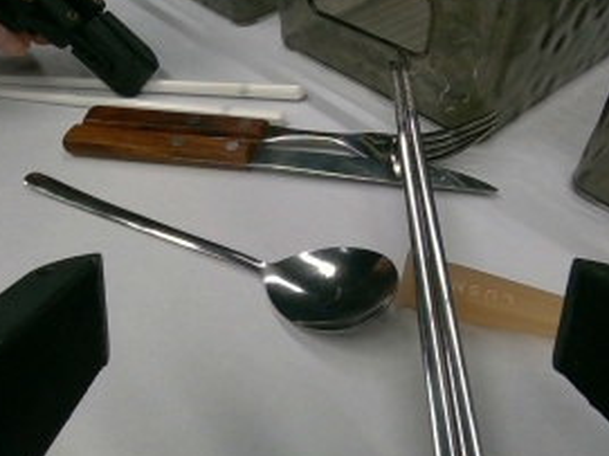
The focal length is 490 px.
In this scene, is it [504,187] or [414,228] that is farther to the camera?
[504,187]

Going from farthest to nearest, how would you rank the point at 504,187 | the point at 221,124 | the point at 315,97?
1. the point at 315,97
2. the point at 221,124
3. the point at 504,187

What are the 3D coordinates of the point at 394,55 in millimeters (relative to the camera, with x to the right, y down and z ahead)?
(43, -84, 240)

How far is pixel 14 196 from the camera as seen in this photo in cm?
22.6

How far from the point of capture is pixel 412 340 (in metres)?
0.164

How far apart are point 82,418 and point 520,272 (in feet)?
0.522

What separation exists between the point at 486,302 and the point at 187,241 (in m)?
0.114

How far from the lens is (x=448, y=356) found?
13.9cm

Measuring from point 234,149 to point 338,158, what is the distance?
48 mm

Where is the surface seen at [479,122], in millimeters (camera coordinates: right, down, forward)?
(78, -47, 223)

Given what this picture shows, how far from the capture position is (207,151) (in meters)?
0.226

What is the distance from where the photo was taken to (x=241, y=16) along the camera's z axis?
1.080ft

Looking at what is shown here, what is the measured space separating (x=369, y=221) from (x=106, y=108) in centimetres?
15.1

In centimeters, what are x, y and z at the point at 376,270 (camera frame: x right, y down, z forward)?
(2.3, 1.4, 16.1)

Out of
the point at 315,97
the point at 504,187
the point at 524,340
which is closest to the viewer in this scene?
the point at 524,340

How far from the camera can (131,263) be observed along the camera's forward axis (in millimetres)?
193

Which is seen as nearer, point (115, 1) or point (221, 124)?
point (221, 124)

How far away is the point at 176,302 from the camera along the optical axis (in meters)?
0.179

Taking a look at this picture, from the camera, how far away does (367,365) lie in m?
0.159

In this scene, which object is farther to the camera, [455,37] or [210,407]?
[455,37]

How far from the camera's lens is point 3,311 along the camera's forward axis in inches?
2.65

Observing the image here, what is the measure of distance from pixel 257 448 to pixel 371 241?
8.9cm

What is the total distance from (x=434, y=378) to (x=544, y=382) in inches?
1.65
